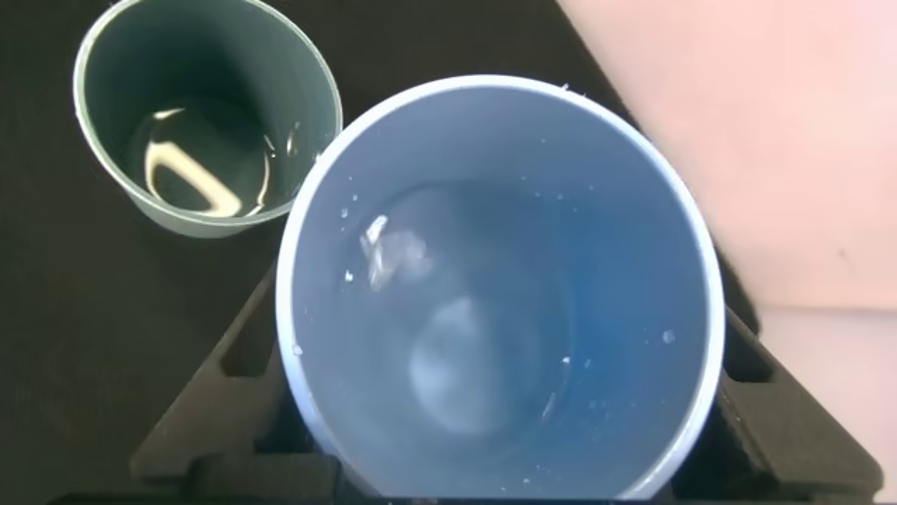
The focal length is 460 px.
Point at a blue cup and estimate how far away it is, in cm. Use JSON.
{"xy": [499, 292], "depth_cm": 12.4}
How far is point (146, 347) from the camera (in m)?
0.206
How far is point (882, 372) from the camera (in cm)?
39.4
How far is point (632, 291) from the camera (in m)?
0.095
